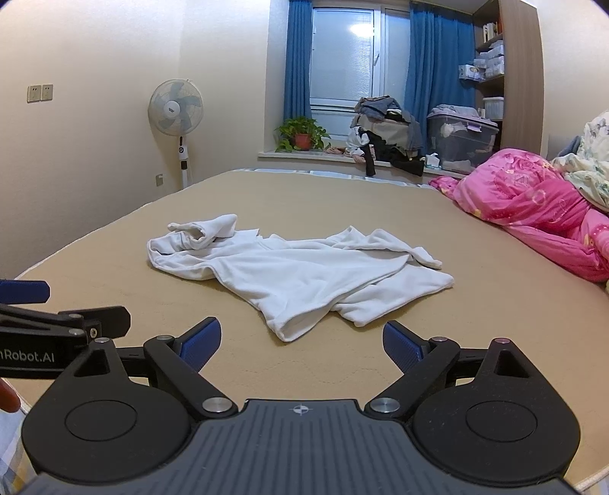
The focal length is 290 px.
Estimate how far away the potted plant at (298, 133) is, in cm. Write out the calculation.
Real span: about 40.3 cm
Edge pixels: (279, 135), (326, 132)
Span in pixels = sqrt((326 - 279)^2 + (135 - 132)^2) = 47 px
Depth = focal length * real span / span in pixels = 290 * 40.3 / 47 = 248.7 cm
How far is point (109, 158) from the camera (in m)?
1.52
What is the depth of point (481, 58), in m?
1.77
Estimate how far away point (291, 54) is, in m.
2.23
